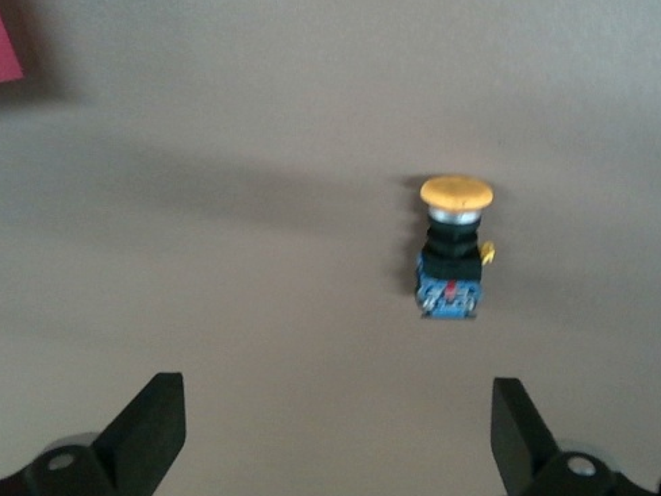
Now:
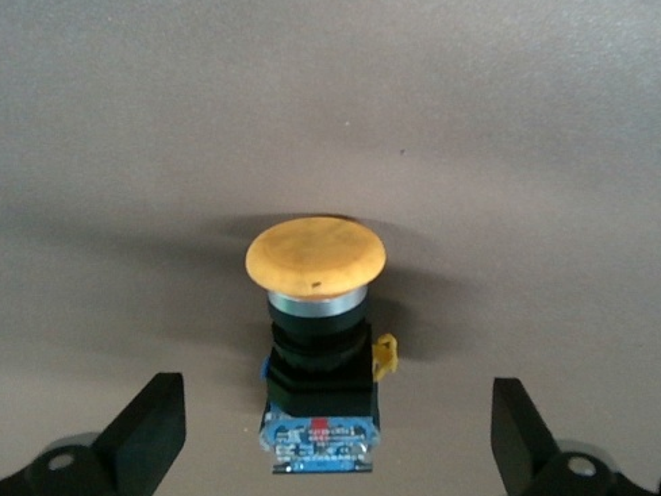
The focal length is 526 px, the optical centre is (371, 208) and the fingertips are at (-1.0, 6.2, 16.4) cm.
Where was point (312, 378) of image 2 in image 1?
[447, 258]
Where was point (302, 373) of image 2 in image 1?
[441, 255]
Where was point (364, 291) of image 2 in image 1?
[478, 214]
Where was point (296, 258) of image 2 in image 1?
[443, 192]
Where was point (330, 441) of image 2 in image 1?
[455, 298]
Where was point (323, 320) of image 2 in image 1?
[456, 225]
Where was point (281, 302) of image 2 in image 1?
[434, 214]
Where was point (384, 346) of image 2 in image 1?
[487, 247]
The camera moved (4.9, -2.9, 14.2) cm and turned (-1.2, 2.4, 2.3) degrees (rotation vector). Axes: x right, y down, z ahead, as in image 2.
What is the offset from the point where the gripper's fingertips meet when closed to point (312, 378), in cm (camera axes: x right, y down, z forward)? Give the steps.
In image 1: (447, 258)
Lens distortion: small
Corrected for the turn = (447, 258) rotated by (1.2, -2.4, -2.3) degrees = (426, 244)
Disparity in y = 244 − 378 = -134 px
Pixels from centre = 244 − 208 = 36 px
Depth = (focal length × move down − pixels from centre × move ahead) / disparity = (526 × (-2.9) − 36 × 14.2) / (-134) = (-1525.4 − 511.2) / (-134) = -2036.6 / (-134) = 15.2 cm
Right of the camera = (x − centre x) × depth / focal length = (312 − 371) × 15.2 / 526 = -1.7 cm
Down from the camera = (y − centre y) × depth / focal length = (378 − 208) × 15.2 / 526 = 4.9 cm
From the fingertips = (right, down, depth) − fingertips = (-1.7, 4.9, 15.2) − (-1.0, 6.2, 16.4) = (-0.7, -1.3, -1.2) cm
Between the fingers? maybe
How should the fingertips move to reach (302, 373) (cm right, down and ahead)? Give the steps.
In image 1: (441, 255)
Lens distortion: small
Corrected for the turn = (441, 255) rotated by (1.2, -2.4, -2.3) degrees = (420, 241)
Disparity in y = 241 − 373 = -132 px
Pixels from centre = 241 − 208 = 33 px
Depth = (focal length × move down − pixels from centre × move ahead) / disparity = (526 × (-2.9) − 33 × 14.2) / (-132) = (-1525.4 − 468.6) / (-132) = -1994 / (-132) = 15.1 cm
Right of the camera = (x − centre x) × depth / focal length = (302 − 371) × 15.1 / 526 = -2.0 cm
Down from the camera = (y − centre y) × depth / focal length = (373 − 208) × 15.1 / 526 = 4.7 cm
From the fingertips = (right, down, depth) − fingertips = (-2.0, 4.7, 15.1) − (-1.0, 6.2, 16.4) = (-1.0, -1.5, -1.3) cm
Between the fingers? maybe
